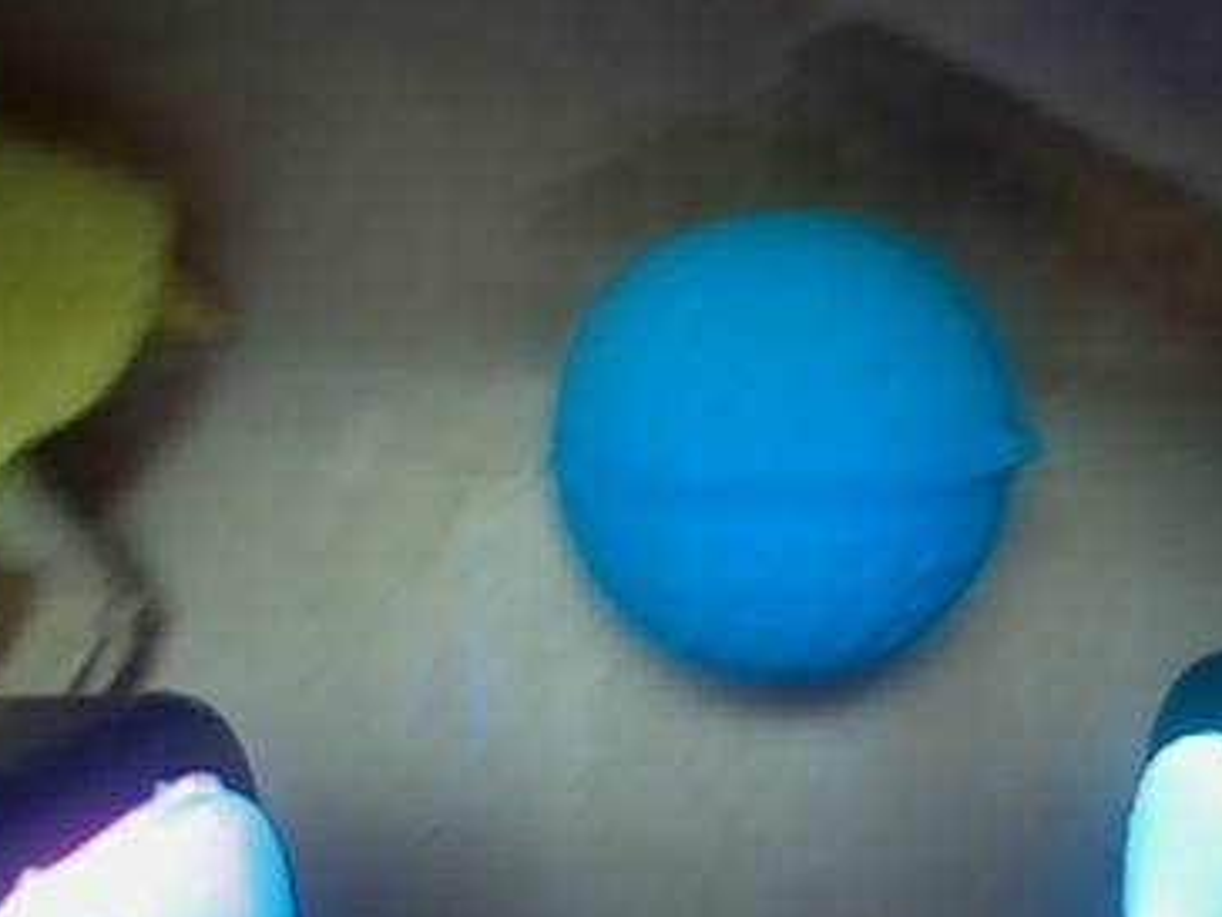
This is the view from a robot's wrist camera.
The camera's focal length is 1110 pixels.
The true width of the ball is 1.5 in.
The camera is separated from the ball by 3.2 in.
